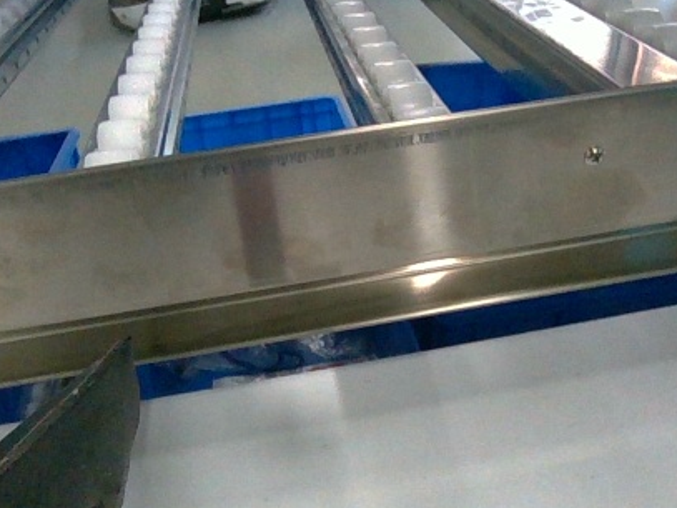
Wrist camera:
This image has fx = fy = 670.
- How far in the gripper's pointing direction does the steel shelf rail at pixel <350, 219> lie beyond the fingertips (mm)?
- around 155 millimeters
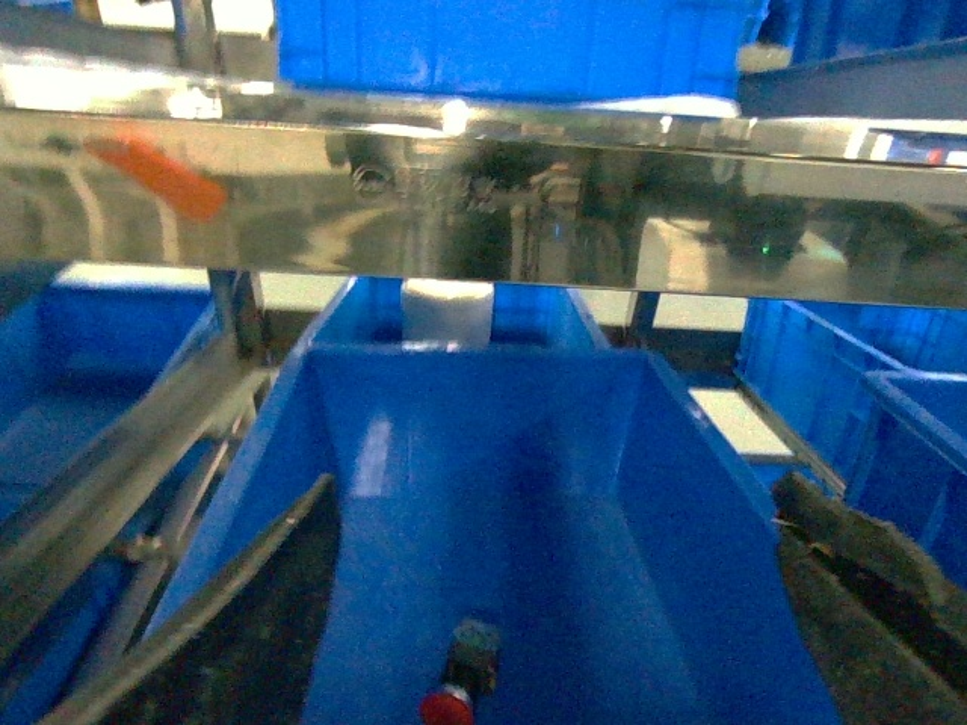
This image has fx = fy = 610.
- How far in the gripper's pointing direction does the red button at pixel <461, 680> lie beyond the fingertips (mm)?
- around 182 millimeters
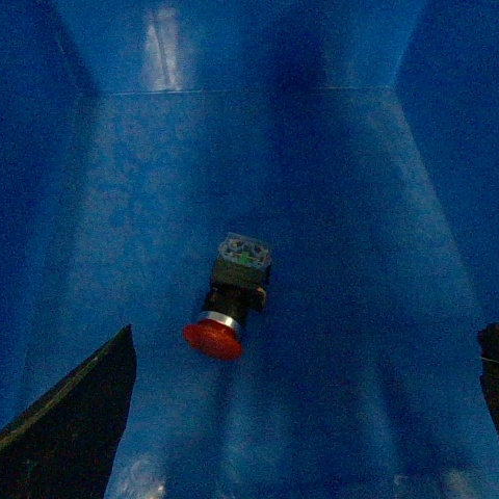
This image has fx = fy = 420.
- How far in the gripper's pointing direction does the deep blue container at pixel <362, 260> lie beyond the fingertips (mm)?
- around 196 millimeters
